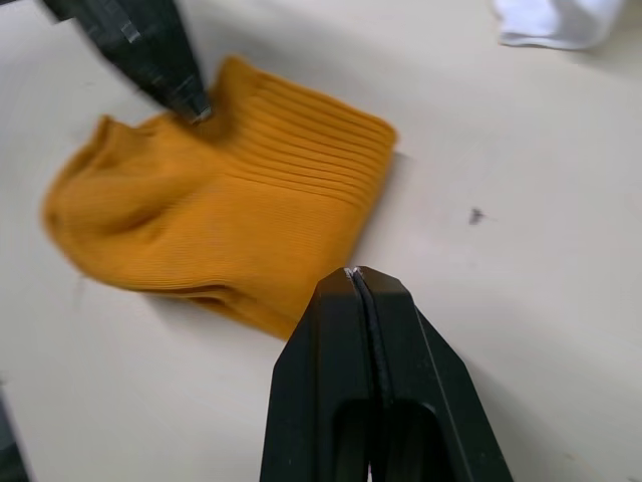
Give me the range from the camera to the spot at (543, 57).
17.2 cm
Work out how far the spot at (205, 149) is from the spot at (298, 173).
3.8 cm
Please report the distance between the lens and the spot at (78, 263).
12.9 cm
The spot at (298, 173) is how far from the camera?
14.2 cm
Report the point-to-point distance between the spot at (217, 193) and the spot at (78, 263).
5.1 cm
